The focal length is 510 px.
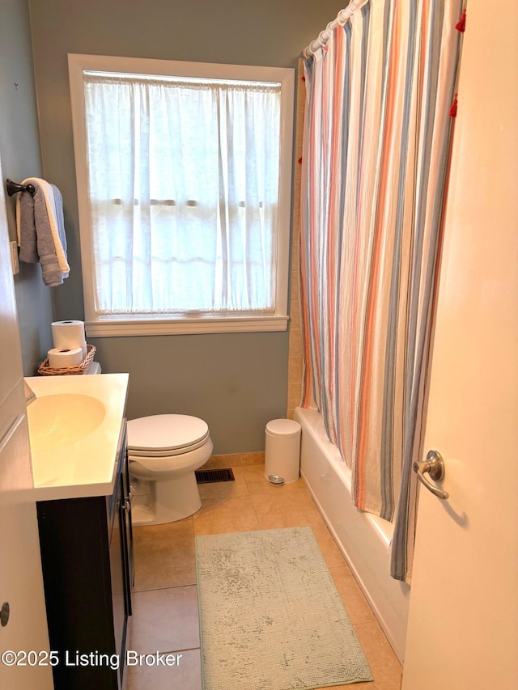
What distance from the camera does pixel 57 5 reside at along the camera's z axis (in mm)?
2344

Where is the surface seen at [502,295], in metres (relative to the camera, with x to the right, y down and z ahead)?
(0.41, -0.08, 0.85)

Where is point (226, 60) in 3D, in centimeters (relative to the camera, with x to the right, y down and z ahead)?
(-16, -143, 255)

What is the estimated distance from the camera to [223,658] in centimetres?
171

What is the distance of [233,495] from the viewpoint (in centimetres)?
273

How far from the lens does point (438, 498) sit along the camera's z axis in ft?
3.59

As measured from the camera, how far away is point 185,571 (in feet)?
7.04

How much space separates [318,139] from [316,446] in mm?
1521

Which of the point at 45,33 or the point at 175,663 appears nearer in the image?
the point at 175,663

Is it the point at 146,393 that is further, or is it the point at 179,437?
the point at 146,393

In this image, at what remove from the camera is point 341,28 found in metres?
2.07

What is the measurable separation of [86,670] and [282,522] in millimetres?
1424

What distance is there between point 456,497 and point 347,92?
1702 millimetres

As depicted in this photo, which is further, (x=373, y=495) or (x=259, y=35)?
(x=259, y=35)

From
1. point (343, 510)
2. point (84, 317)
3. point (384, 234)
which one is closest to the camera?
point (384, 234)

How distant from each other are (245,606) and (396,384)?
104cm

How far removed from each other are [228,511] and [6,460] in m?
1.98

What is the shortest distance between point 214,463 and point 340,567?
107 cm

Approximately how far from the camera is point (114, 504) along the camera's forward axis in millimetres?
1360

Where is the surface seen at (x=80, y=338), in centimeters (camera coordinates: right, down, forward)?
(-80, -3, 229)

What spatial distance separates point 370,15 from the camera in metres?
1.78

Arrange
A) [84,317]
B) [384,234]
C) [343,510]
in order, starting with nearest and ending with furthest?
[384,234]
[343,510]
[84,317]

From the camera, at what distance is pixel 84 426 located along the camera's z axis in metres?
1.65
